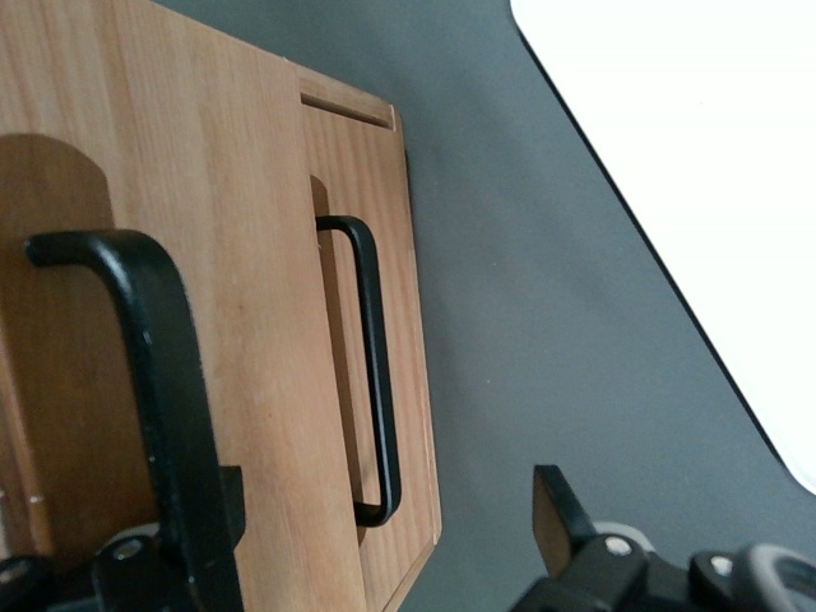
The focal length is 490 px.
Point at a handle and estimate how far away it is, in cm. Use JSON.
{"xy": [137, 270], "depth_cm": 9.6}
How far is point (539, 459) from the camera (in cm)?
36.6
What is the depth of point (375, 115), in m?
0.326
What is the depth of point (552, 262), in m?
0.336
